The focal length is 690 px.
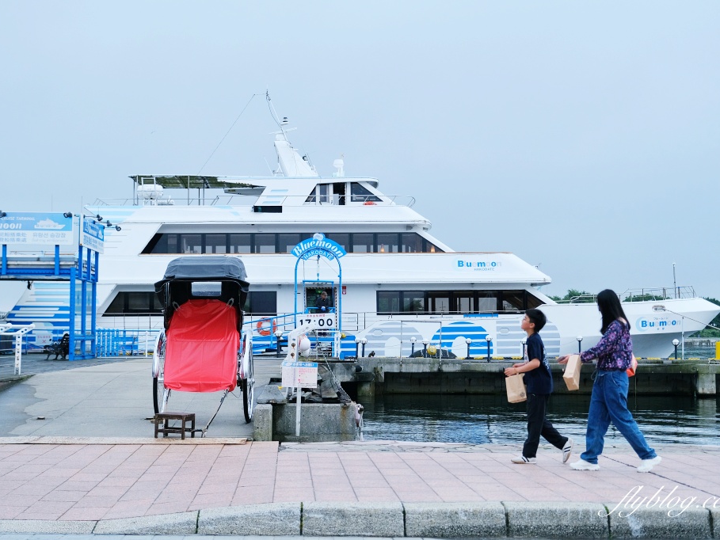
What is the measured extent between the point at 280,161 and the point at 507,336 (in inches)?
475

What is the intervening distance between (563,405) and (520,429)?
200 inches

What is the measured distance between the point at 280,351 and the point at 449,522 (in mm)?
18342

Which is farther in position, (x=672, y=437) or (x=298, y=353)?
(x=672, y=437)

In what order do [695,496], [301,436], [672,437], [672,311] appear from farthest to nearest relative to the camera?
[672,311], [672,437], [301,436], [695,496]

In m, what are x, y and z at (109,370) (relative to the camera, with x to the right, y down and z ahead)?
(-5.51, 2.20, 14.99)

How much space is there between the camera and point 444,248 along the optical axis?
78.7 ft

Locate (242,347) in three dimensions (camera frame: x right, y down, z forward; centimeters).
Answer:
(-134, 89, 784)

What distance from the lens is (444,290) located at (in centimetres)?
2310

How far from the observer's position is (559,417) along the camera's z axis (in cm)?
1416

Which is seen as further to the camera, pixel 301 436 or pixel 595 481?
pixel 301 436

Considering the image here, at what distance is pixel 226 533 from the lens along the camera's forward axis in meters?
4.25

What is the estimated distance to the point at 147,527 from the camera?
4.20 metres

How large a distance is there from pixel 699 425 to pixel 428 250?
1232 cm

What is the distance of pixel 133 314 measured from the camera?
23.3 m

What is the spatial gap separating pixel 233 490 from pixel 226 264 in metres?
3.59

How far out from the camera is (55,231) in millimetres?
19285

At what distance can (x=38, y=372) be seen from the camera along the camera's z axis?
13.8 meters

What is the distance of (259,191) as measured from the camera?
26.1 meters

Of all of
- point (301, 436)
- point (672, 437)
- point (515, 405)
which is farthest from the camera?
point (515, 405)

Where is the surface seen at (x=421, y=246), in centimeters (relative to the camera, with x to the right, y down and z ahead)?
(217, -82, 2420)

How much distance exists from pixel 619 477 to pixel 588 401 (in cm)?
1272

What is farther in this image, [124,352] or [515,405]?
[124,352]
